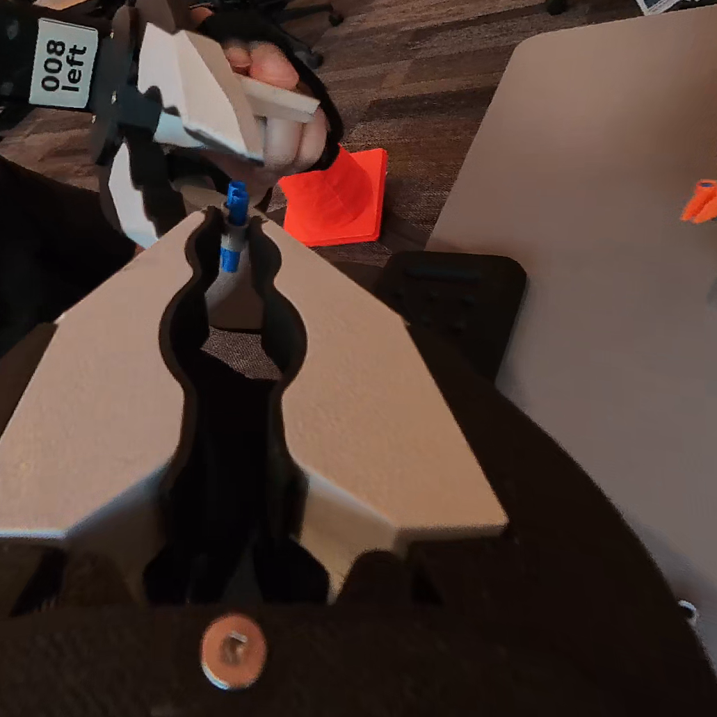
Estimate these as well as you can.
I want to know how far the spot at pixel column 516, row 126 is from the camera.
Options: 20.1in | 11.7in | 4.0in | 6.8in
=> 20.1in
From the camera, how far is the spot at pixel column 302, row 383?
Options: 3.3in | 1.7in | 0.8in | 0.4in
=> 3.3in
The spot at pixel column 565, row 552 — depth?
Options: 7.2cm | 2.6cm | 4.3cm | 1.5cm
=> 7.2cm
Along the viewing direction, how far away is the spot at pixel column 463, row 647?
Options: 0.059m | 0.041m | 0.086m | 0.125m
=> 0.059m
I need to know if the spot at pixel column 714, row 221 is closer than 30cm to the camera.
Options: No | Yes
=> No
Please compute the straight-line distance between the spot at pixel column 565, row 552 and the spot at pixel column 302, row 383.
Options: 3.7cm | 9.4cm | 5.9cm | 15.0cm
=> 3.7cm
